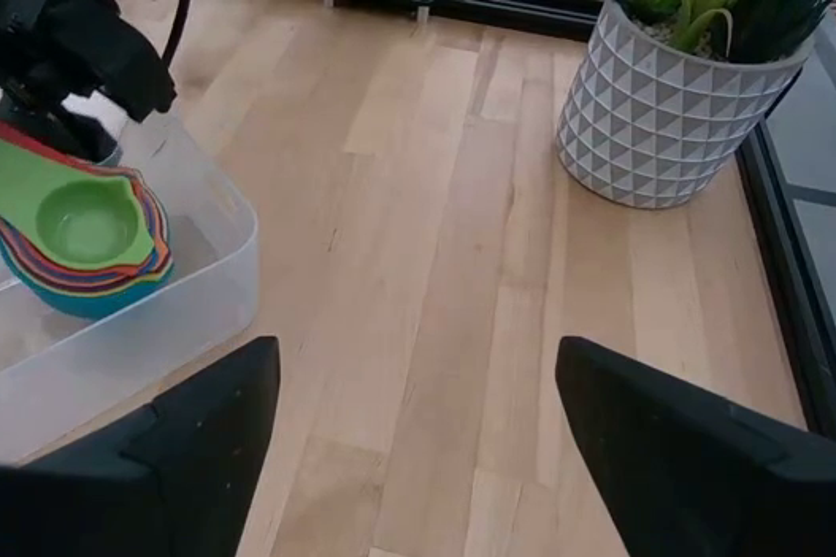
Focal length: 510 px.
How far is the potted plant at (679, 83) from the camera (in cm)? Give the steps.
Real size ≈ 12.5 cm
Edges: (588, 48), (762, 116)
Apparent size = sqrt((762 - 588)^2 + (116 - 48)^2) = 187 px
Depth = focal length * real size / apparent size = 510 * 12.5 / 187 = 34.1 cm
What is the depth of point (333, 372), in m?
0.31
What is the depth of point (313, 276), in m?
0.36
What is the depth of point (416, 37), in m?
0.55
